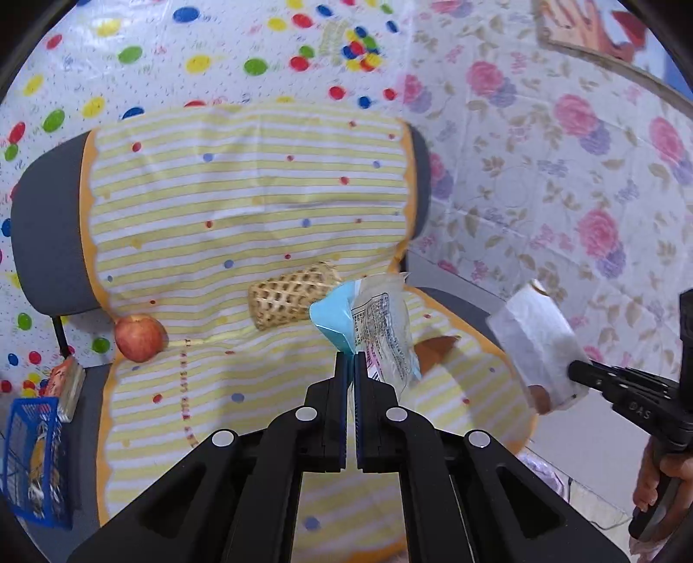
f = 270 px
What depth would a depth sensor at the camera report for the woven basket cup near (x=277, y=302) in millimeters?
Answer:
367
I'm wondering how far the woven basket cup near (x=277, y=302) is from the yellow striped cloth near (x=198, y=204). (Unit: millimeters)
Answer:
178
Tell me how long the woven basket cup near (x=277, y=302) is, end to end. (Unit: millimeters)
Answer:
141
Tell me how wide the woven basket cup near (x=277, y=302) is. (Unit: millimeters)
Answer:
73
